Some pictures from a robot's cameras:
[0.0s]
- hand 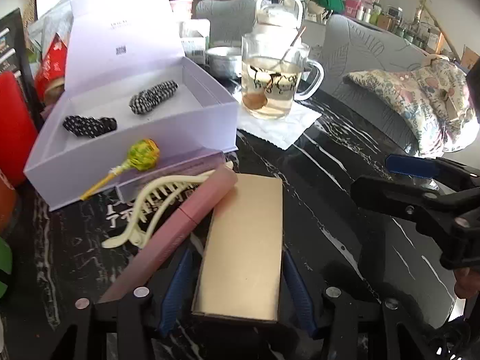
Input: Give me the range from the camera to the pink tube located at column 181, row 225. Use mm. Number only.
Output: 124
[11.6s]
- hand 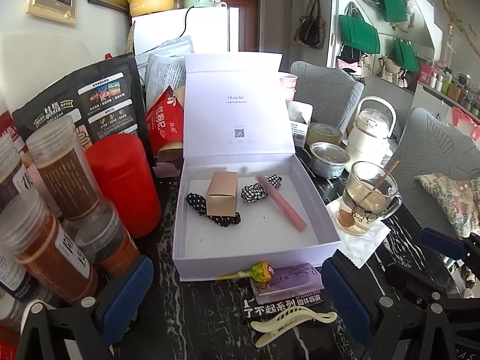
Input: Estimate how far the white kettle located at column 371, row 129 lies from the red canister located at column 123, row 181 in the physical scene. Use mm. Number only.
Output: 461
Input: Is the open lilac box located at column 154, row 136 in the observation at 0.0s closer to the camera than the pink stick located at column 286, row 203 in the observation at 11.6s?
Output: yes
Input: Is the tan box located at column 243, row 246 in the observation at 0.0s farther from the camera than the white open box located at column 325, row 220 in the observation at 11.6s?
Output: no
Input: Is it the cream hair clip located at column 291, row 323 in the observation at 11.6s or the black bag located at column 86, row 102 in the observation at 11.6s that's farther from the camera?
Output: black bag
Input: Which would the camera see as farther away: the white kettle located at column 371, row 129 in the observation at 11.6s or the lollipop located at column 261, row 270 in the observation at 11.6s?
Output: white kettle
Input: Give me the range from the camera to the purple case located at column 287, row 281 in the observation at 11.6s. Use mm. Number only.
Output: 239
